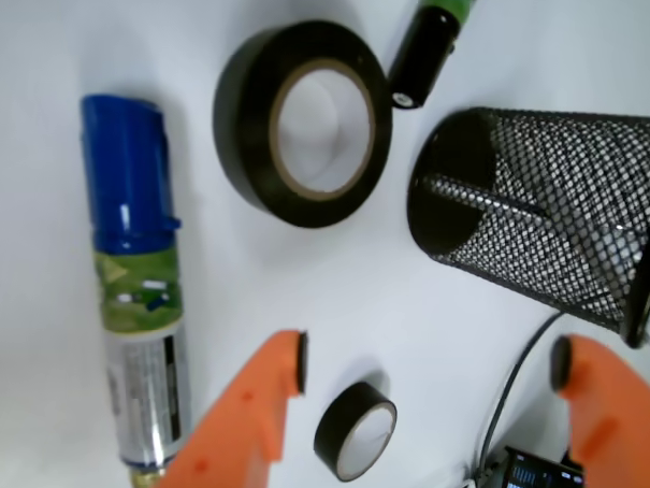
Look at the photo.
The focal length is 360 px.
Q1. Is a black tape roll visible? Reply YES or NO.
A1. YES

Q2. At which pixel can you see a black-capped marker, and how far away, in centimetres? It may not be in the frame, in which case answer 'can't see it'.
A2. (x=423, y=49), 13.8 cm

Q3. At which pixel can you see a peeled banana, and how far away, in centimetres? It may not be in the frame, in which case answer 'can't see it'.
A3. can't see it

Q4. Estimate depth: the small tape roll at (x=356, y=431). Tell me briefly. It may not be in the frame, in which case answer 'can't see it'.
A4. Approximately 18.6 cm.

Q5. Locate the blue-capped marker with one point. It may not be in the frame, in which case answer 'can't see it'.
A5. (x=133, y=298)

